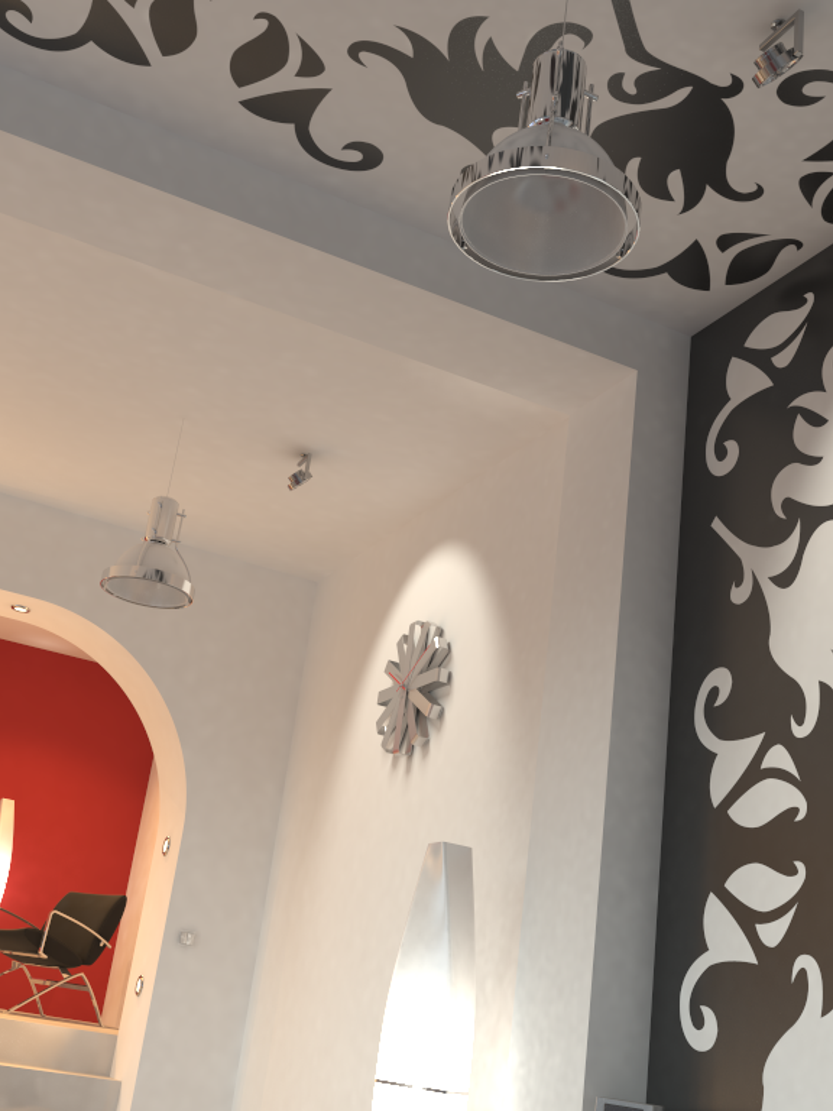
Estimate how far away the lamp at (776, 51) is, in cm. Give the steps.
Edges: (804, 13), (755, 84)
Real size ≈ 20.0 cm
Apparent size = √((804 − 755)² + (84 − 13)²) = 86 px
Focal length ≈ 1280 px
Depth = focal length × real size ÷ apparent size = 1280 × 20.0 ÷ 86 = 297.7 cm
